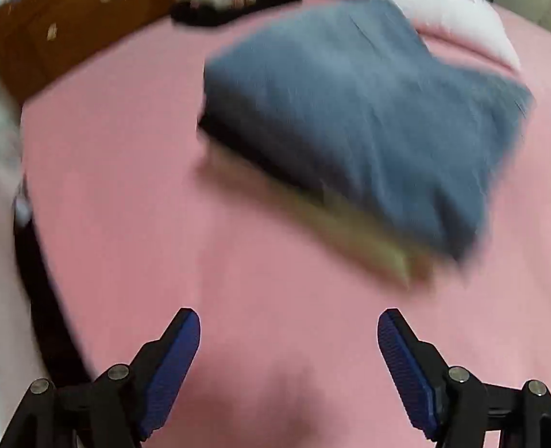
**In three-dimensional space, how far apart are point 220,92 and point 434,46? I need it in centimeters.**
52 centimeters

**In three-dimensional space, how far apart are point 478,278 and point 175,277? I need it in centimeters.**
30 centimeters

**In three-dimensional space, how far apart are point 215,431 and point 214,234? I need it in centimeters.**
19 centimeters

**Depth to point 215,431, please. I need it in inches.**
8 inches

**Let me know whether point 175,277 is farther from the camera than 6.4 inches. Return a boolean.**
true

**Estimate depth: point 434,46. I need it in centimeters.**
48 centimeters

